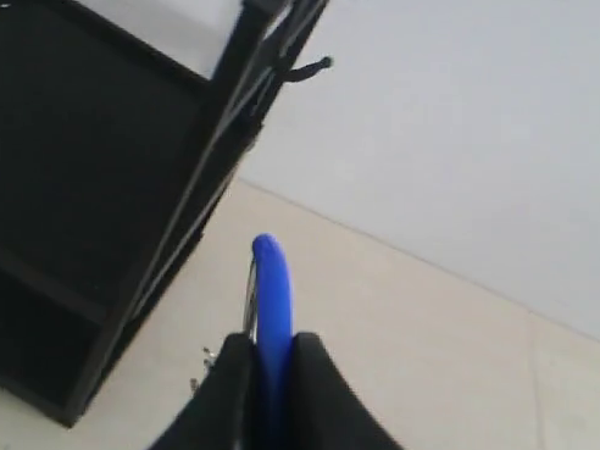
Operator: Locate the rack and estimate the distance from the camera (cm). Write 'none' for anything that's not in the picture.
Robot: column 71, row 182, 39.0 cm
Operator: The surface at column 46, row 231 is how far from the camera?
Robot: around 35.9 cm
